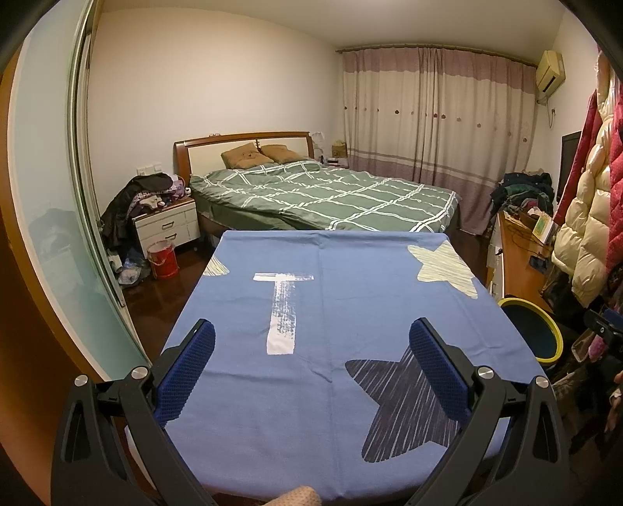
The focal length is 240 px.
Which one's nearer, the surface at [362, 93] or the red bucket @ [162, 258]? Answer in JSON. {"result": "red bucket @ [162, 258]"}
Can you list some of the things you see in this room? Bed, pillows, curtains, nightstand, bucket, air conditioner, hanging jackets
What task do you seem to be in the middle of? Handling a blue cloth
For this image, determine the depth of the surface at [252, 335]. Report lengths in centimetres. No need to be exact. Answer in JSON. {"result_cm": 34}
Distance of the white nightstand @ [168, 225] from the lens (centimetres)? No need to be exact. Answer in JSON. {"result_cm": 175}
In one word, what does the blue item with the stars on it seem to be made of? Fabric
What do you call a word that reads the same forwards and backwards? A word that reads the same in both directions is called a palindrome.
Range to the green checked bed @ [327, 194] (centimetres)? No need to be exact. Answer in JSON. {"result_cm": 170}
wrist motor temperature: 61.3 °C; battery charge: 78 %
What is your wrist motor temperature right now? My wrist motor temperature is 61.3 °C.
